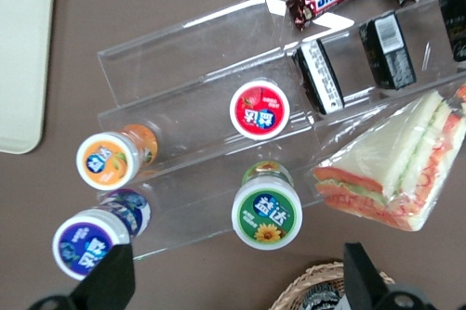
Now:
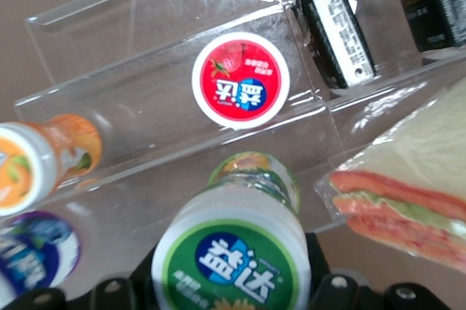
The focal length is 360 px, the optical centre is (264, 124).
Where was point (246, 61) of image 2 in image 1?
[263, 99]
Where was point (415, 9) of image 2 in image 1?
[372, 62]
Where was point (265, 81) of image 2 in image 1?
[274, 111]
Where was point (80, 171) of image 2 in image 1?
[145, 163]
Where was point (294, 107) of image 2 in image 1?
[292, 124]
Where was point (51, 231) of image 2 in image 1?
[136, 201]
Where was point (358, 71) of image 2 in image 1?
[333, 103]
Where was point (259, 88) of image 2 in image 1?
[271, 115]
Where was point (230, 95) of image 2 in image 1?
[252, 119]
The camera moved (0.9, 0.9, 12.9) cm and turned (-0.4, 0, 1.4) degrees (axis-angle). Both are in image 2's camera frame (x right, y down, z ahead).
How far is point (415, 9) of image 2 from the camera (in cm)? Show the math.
Match in image 1: (372, 62)
Lens distortion: small
Without the rotation = (372, 62) rotated by (0.4, 0, -1.4) degrees = (371, 57)
Parallax in y = 57 - 9 = 48 px
Pixels from centre = 57 - 124 = -67 px
Depth = (focal length * move down - pixels from centre * move ahead) / parallax = (360 * 0.9 - (-67) * 12.9) / 48 = (324 - (-864.3)) / 48 = 1188.3 / 48 = 24.8 cm
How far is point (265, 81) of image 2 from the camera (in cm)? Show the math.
Match in image 1: (274, 111)
Lens distortion: small
Without the rotation = (274, 111) rotated by (0.4, 0, -1.4) degrees = (274, 108)
Parallax in y = 108 - 81 = 27 px
Pixels from centre = 108 - 124 = -16 px
Depth = (focal length * move down - pixels from centre * move ahead) / parallax = (360 * 0.9 - (-16) * 12.9) / 27 = (324 - (-206.4)) / 27 = 530.4 / 27 = 19.6 cm
